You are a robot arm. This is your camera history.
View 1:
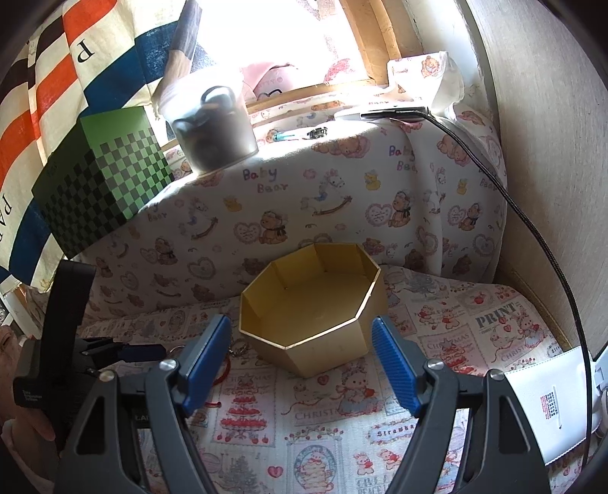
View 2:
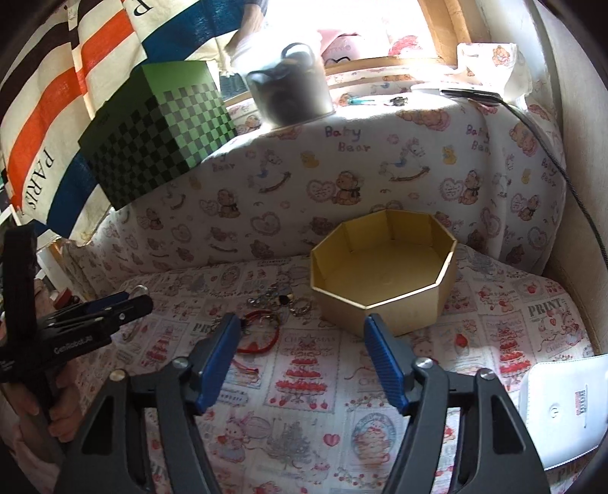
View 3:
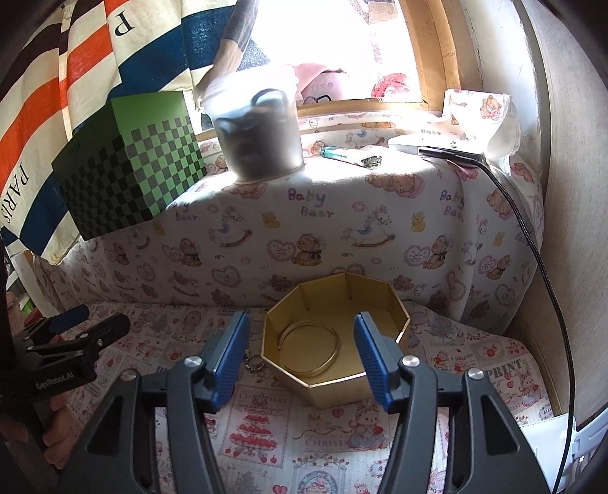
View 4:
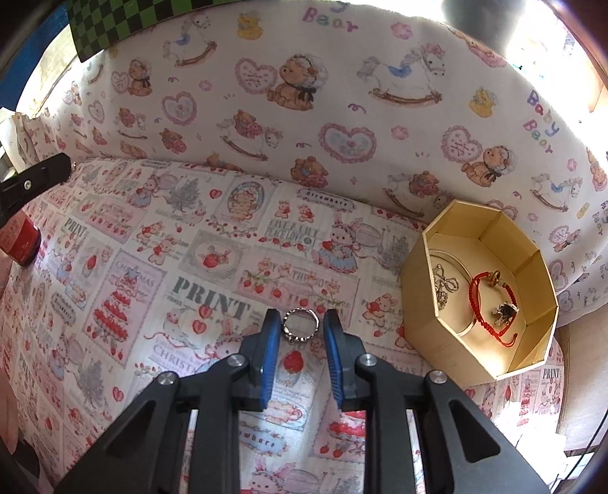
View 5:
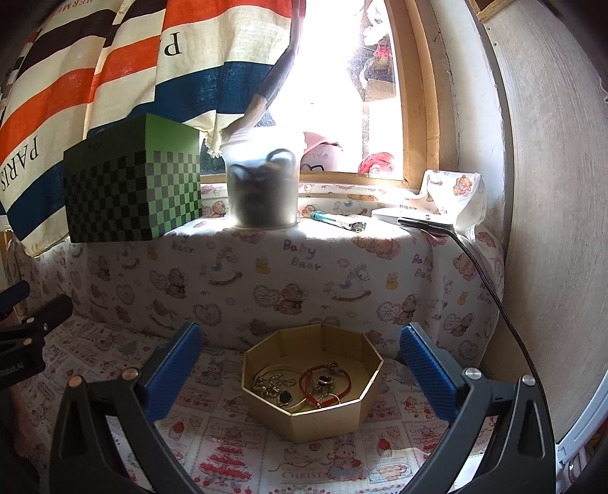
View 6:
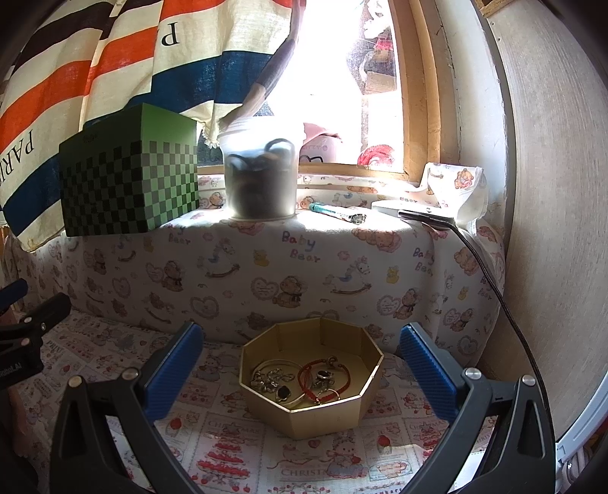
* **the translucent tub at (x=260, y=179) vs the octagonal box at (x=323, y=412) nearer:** the octagonal box
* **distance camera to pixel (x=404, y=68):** 28.0 cm
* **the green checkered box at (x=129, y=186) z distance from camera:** 17.5 cm
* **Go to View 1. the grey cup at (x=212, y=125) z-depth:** 18.3 cm
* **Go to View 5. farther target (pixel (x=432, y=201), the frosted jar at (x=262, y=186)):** pixel (x=432, y=201)
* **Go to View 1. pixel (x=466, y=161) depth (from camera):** 17.8 cm
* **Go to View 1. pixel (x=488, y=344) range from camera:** 13.9 cm
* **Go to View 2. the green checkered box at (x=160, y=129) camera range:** 17.2 cm
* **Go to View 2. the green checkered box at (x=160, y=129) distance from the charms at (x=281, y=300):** 21.3 cm
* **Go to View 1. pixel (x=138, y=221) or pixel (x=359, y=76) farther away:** pixel (x=359, y=76)
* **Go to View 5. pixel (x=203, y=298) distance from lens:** 23.9 cm
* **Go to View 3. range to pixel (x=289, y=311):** 23.0 cm
